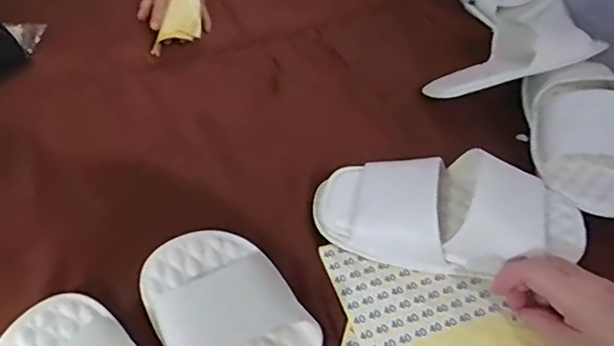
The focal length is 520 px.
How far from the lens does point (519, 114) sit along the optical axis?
583 mm

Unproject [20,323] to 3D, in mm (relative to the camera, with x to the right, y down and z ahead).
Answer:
(-232, 122, 422)

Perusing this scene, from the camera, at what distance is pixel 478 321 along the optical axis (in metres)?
0.432

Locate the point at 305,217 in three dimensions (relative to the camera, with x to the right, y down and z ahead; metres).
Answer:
(-0.002, 0.044, 0.518)

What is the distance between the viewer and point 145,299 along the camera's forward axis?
1.469 feet

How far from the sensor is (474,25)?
789mm

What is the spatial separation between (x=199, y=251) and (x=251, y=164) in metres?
0.145

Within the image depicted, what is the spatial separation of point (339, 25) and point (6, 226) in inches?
20.26

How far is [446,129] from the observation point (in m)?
0.596

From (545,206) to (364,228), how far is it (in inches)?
6.56

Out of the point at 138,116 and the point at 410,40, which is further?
the point at 410,40

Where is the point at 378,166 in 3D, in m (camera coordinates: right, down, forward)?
(0.069, -0.006, 0.503)

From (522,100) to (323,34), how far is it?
324 millimetres

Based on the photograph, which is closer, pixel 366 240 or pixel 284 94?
pixel 366 240

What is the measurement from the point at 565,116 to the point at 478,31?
244mm

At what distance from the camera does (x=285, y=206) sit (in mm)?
534

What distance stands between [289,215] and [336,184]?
0.186ft

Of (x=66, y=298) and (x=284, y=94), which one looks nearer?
(x=66, y=298)

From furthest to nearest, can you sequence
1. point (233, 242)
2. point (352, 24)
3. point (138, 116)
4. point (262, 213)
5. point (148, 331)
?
point (352, 24) > point (138, 116) > point (262, 213) > point (233, 242) > point (148, 331)

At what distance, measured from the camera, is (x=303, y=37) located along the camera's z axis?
78.8 cm

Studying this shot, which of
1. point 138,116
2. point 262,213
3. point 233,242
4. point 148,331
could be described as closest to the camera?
point 148,331

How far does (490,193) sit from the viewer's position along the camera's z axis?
18.44 inches

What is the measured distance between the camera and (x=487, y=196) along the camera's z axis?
0.466 m
